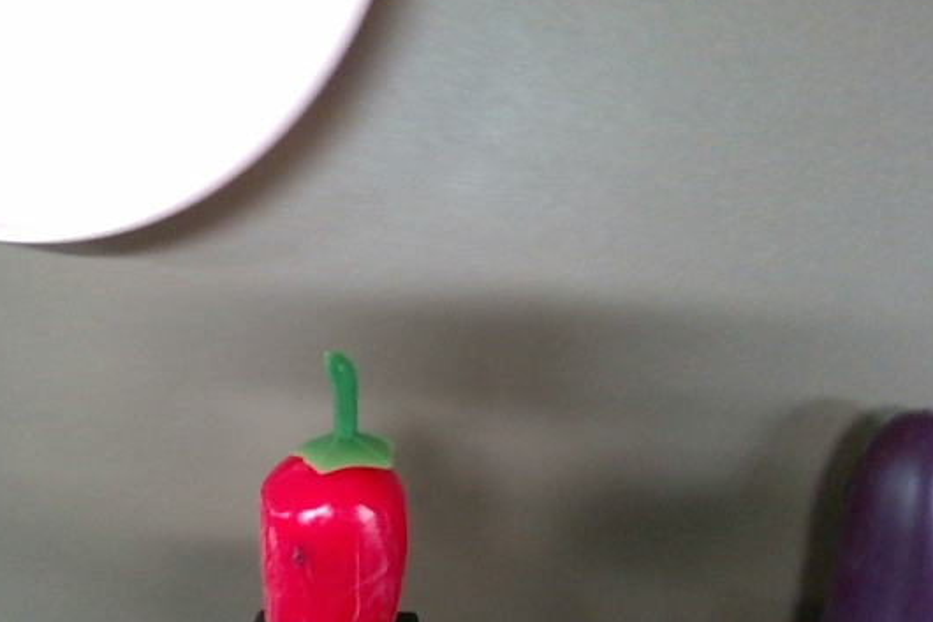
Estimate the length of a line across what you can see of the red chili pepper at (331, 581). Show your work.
Physical size: about 2.6 cm
Opposite edges: (263, 581), (404, 581)
Size in pixels = 404 - 263 = 141 px
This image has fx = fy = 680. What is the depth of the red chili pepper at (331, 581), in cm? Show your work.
Distance = focal length * physical size / size in pixels = 680 * 2.6 / 141 = 12.5 cm
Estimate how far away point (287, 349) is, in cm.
20.1
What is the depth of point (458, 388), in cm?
19.8
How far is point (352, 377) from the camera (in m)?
0.160
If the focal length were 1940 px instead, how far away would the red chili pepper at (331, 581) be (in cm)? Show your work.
Distance = focal length * physical size / size in pixels = 1940 * 2.6 / 141 = 35.8 cm
